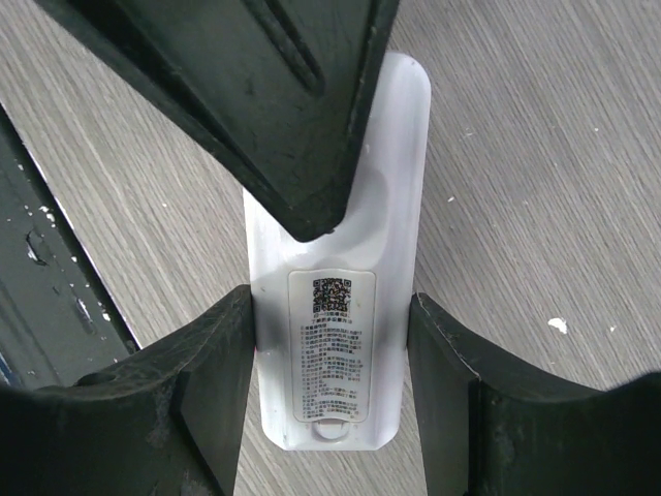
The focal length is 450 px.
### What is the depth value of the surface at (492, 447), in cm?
Depth: 6.7 cm.

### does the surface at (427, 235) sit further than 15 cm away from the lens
Yes

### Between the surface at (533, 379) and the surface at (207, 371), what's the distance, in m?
Around 0.062 m, point to point.

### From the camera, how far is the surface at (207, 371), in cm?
It's roughly 9.2 cm from the lens.

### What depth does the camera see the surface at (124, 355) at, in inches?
Depth: 9.0 in.

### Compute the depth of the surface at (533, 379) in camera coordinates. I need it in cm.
Roughly 7.4 cm.

